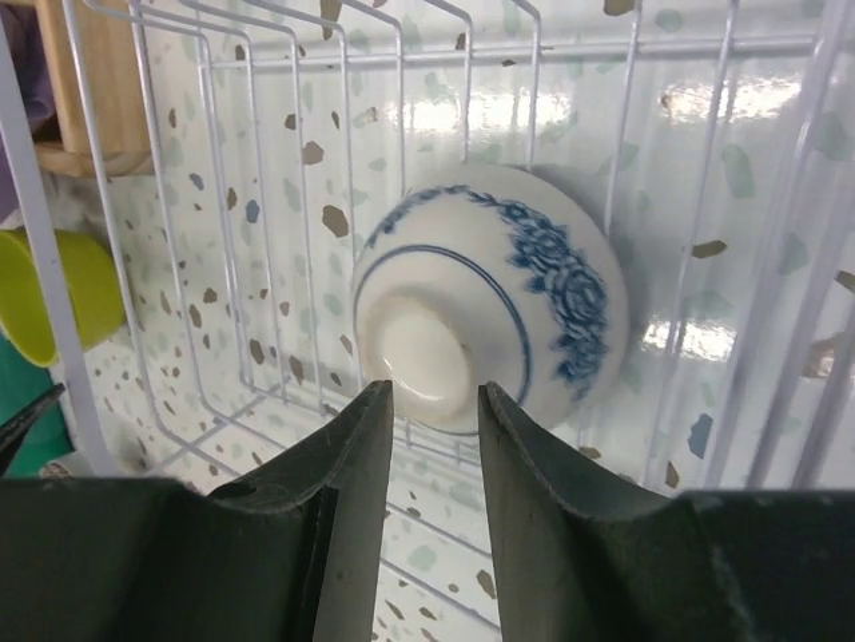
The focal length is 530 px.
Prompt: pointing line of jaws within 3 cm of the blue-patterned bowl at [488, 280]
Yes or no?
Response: Yes.

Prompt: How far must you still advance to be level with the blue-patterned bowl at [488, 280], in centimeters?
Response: 3.8 cm.

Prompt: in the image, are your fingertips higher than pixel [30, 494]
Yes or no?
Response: Yes.

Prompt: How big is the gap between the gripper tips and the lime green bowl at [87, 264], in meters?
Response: 0.384 m.

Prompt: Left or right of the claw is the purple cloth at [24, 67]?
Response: Left.

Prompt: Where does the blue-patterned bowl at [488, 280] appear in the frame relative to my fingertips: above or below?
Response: Above.

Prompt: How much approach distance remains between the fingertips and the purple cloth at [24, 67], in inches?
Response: 12.0 in.

